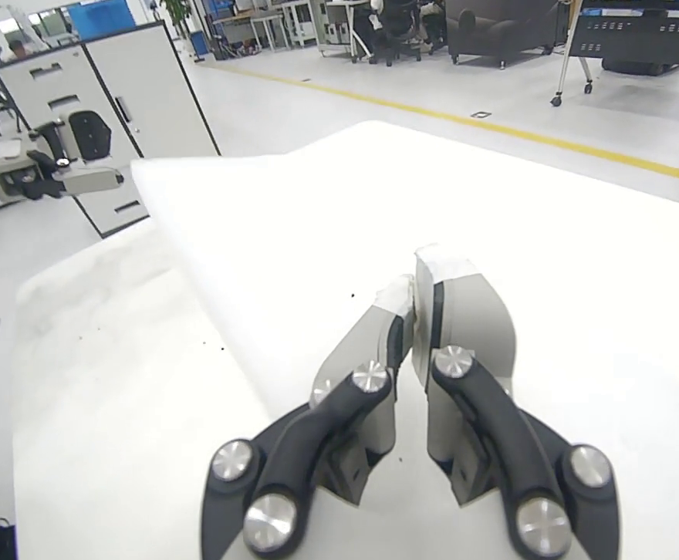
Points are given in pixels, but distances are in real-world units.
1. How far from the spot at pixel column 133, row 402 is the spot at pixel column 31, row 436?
about 9.3 cm
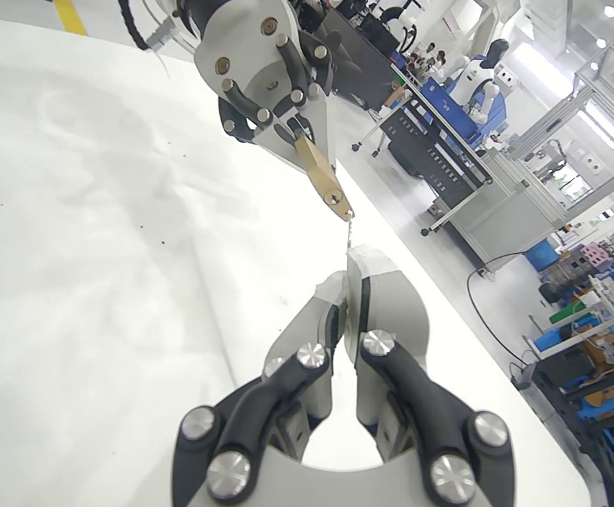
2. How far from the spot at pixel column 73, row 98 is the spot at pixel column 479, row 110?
about 348.9 cm
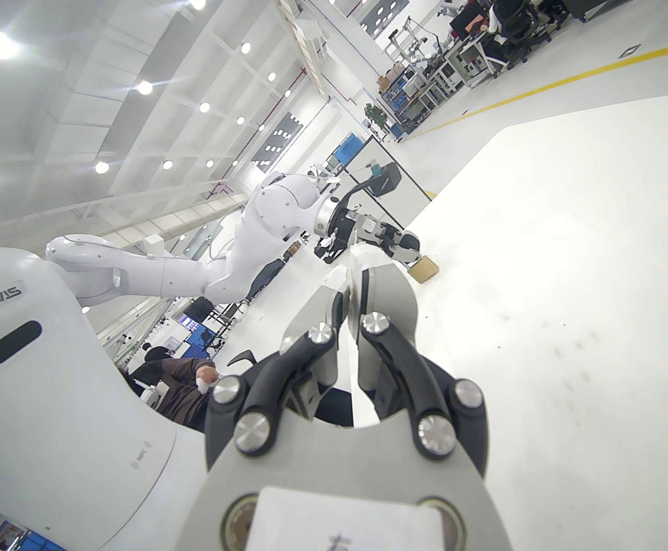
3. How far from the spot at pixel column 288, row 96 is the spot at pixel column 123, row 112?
about 363.3 cm
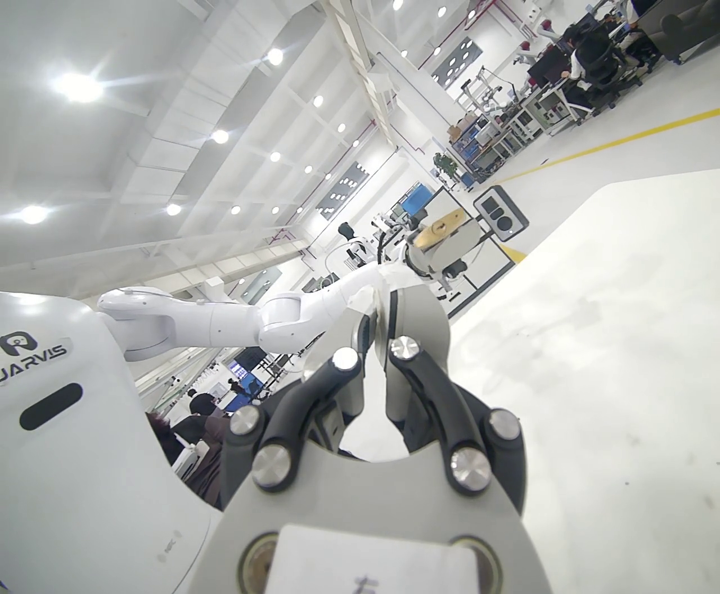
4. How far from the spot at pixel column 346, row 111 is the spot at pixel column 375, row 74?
about 112.9 cm
